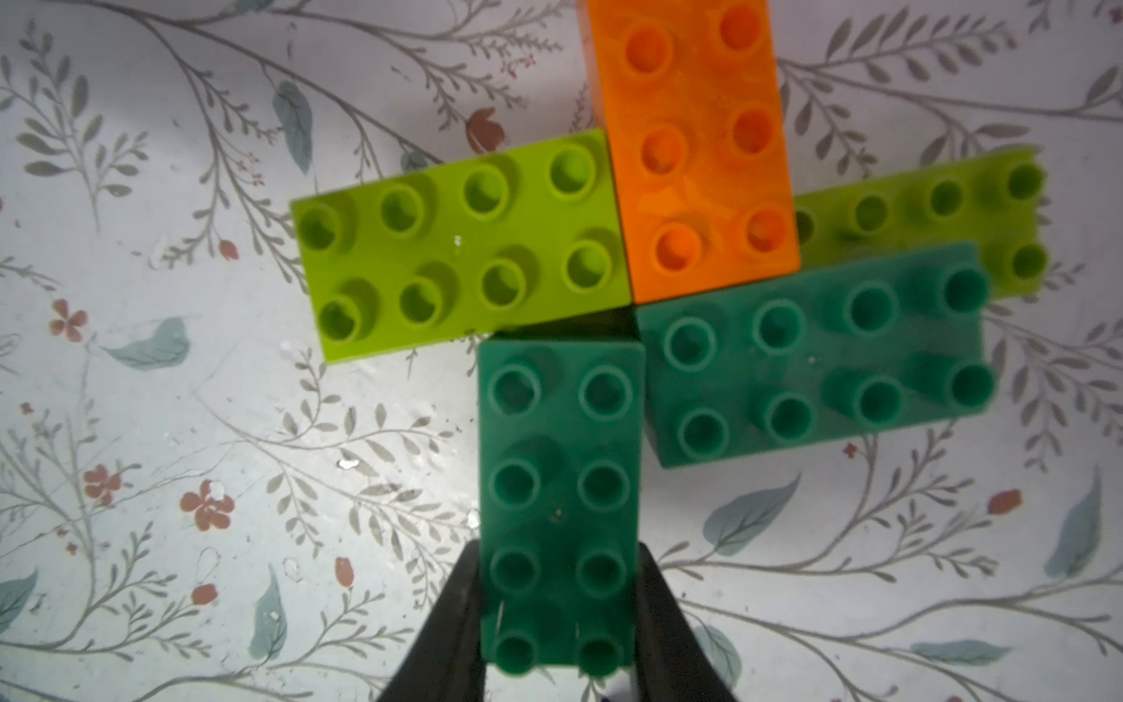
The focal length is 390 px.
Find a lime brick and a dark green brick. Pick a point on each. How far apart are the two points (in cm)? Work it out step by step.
Lime brick: pixel (462, 243), depth ≈ 7.9 cm
Dark green brick: pixel (558, 462), depth ≈ 7.6 cm
Gap in the image plane ≈ 4.5 cm
Depth gap = 7.9 - 7.6 = 0.3 cm
Total distance = √(gap in the image plane² + depth gap²) = √(4.5² + 0.3²) = 4.5 cm
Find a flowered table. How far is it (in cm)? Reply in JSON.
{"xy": [152, 425], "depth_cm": 12.5}
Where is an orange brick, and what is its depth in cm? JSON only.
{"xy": [699, 151], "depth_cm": 7.4}
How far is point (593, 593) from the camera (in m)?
0.075
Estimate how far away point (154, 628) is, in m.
0.133
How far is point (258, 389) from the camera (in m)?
0.123
